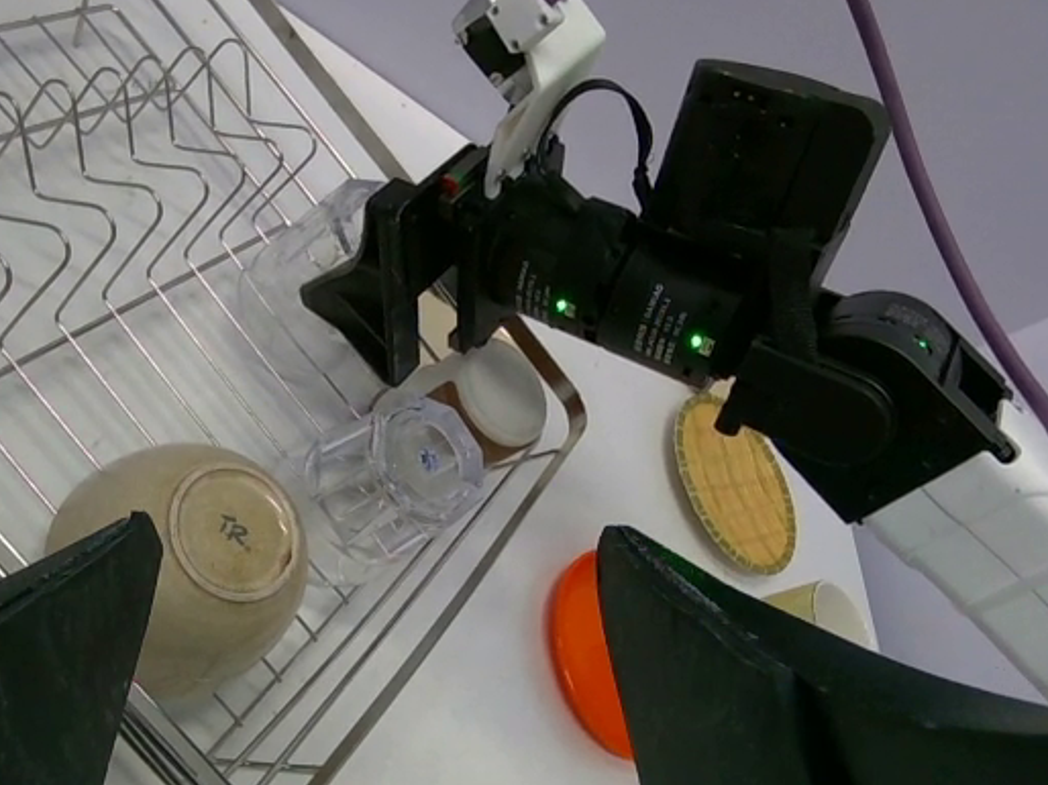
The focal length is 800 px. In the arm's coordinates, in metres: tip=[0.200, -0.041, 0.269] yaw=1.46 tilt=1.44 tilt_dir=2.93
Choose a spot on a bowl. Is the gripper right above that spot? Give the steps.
Bowl: at (231, 586)
Going straight down, the gripper lands at: (10, 732)
Error right in the image ~ 0.049 m
Error up in the image ~ 0.051 m
Image right, in the arm's axes = (cos(yaw), sin(yaw)) = (cos(1.46), sin(1.46)) = (0.111, 0.994)
Image up, in the arm's axes = (-sin(yaw), cos(yaw)) = (-0.994, 0.111)
Move = error right * image right + error up * image up = 0.049 * (0.111, 0.994) + 0.051 * (-0.994, 0.111) = (-0.045, 0.054) m
Goal = tip + move = (0.200, -0.041) + (-0.045, 0.054) = (0.155, 0.013) m
Distance to move = sqrt((-0.045)**2 + 0.054**2) = 0.070 m
Lined up (within 0.02 m)? 0.070 >= 0.02, so no
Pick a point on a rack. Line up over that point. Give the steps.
Rack: at (17, 198)
Going straight down, the gripper lands at: (10, 732)
Error right in the image ~ -0.065 m
Error up in the image ~ 0.266 m
Image right, in the arm's axes = (cos(yaw), sin(yaw)) = (cos(1.46), sin(1.46)) = (0.111, 0.994)
Image up, in the arm's axes = (-sin(yaw), cos(yaw)) = (-0.994, 0.111)
Move = error right * image right + error up * image up = -0.065 * (0.111, 0.994) + 0.266 * (-0.994, 0.111) = (-0.272, -0.035) m
Goal = tip + move = (0.200, -0.041) + (-0.272, -0.035) = (-0.072, -0.076) m
Distance to move = sqrt((-0.272)**2 + (-0.035)**2) = 0.274 m
Lined up before moving (within 0.02 m)? 0.274 >= 0.02, so no
